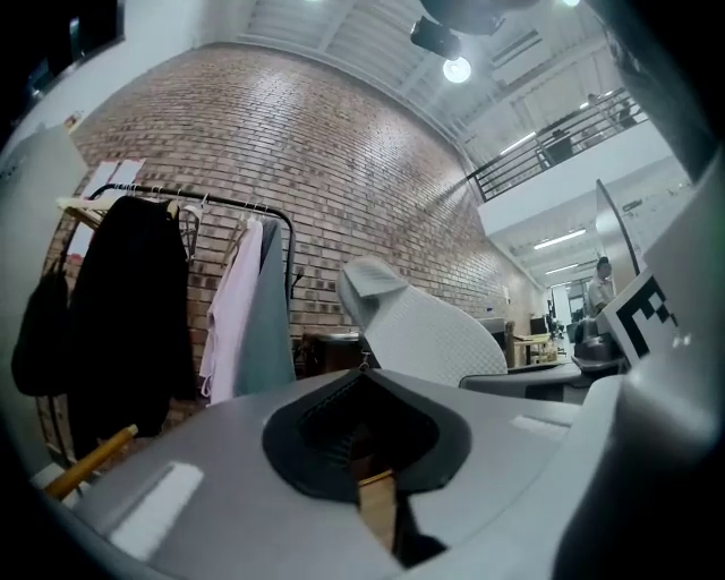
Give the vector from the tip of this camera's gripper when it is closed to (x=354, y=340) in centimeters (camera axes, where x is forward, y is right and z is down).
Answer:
(32.2, -3.0, 8.4)

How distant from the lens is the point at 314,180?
0.993m

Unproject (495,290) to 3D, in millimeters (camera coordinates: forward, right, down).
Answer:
(2233, 2030, 46)

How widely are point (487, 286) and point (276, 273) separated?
8.434ft

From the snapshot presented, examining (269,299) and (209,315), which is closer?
(269,299)

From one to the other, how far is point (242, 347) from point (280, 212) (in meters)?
0.555

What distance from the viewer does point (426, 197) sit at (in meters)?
1.687

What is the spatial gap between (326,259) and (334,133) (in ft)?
4.152

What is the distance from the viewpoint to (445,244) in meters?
1.650

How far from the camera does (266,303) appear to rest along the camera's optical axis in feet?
1.090

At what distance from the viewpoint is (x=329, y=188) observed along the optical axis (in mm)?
1039

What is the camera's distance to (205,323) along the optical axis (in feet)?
1.837

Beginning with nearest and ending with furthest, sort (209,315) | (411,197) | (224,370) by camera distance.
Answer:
(224,370) → (209,315) → (411,197)

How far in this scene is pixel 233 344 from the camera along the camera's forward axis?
279 mm

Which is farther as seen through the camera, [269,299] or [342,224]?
[342,224]

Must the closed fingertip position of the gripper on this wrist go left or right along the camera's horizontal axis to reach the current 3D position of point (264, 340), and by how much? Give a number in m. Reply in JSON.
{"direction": "left", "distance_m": 0.206}

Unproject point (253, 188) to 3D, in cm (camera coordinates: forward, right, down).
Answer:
(77.6, -60.6, -55.0)

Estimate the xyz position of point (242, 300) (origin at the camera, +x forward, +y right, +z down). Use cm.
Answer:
(31.2, -24.7, 2.7)

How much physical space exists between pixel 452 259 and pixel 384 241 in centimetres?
91.0

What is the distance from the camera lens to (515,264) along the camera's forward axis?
3.483 metres

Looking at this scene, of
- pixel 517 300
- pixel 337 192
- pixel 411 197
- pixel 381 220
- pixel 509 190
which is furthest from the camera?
pixel 517 300

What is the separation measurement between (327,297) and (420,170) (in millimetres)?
1992

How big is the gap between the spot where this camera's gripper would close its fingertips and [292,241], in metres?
0.635

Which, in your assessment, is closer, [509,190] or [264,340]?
[264,340]

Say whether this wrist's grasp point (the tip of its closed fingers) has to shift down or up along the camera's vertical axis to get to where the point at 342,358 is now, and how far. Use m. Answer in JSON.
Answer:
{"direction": "down", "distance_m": 0.141}

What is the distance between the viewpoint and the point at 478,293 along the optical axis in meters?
1.840

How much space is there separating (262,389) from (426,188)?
2.195 m
